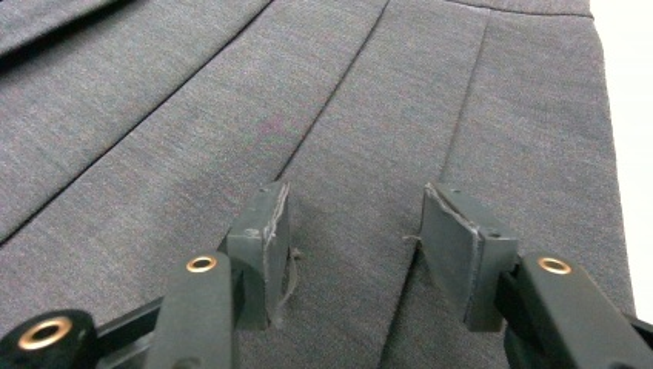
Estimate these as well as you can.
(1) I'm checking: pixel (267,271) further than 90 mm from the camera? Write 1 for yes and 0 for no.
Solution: 0
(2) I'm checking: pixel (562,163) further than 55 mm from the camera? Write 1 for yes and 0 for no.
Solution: 1
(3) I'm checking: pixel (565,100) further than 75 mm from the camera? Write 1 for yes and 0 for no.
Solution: 1
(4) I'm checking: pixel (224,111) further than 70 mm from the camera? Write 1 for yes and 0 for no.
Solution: 1
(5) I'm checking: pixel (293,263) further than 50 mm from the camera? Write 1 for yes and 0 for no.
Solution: 1
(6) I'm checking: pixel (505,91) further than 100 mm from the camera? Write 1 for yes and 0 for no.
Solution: 1
